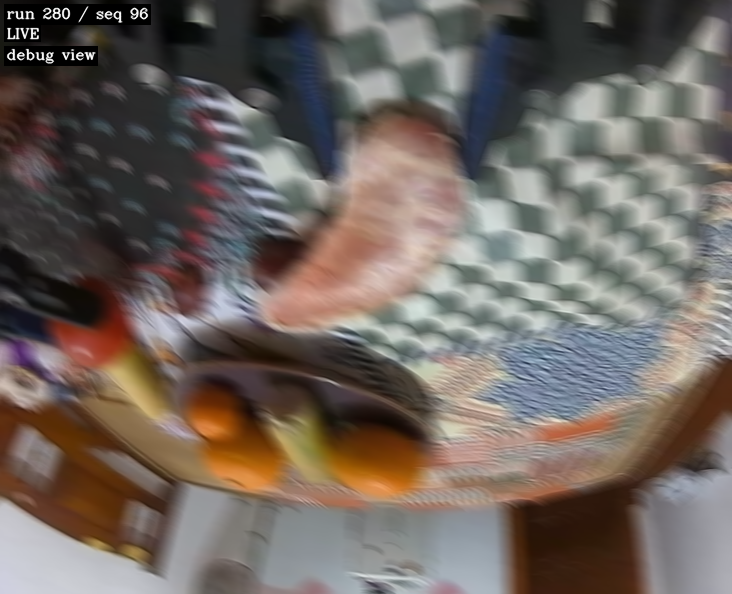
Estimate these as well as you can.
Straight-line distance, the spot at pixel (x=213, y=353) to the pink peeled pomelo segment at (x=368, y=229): 6.2 in.
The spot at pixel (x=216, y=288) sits 7.3 in from the camera.
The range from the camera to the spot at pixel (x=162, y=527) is 50.9 in.
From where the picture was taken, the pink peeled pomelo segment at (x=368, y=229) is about 4.9 in away.
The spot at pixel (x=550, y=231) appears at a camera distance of 5.2 in.
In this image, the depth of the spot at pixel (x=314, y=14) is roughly 3.5 in.
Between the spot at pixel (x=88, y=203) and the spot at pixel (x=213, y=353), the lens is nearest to the spot at pixel (x=88, y=203).
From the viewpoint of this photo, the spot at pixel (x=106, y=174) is 5.5 in away.
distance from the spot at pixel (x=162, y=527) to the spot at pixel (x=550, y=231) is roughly 74.8 in
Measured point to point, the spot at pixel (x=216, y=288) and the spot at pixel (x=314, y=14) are 5.5 in apart.
